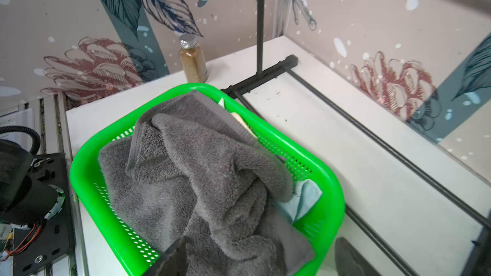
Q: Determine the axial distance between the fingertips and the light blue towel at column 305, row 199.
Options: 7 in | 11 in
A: 7 in
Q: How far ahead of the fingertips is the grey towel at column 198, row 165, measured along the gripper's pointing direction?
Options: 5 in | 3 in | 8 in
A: 5 in
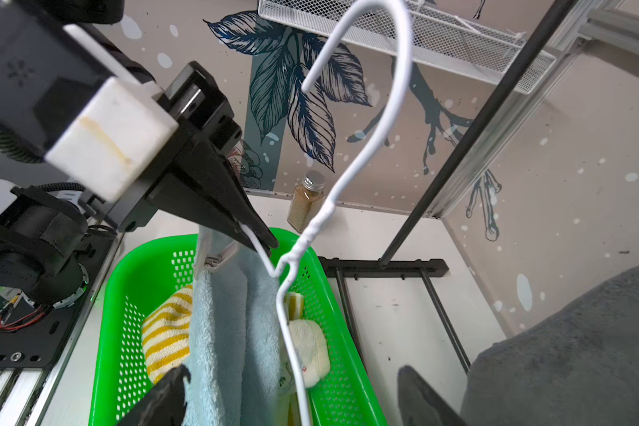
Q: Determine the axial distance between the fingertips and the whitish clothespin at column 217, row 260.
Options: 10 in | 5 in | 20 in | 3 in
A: 5 in
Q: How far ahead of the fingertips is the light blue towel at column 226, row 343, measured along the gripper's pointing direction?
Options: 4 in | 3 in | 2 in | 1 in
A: 4 in
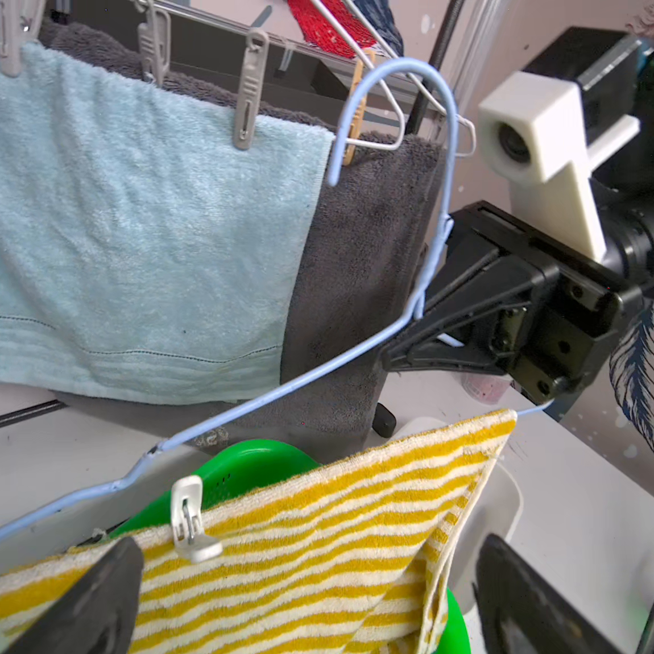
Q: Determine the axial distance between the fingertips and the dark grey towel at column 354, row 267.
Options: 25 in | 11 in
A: 11 in
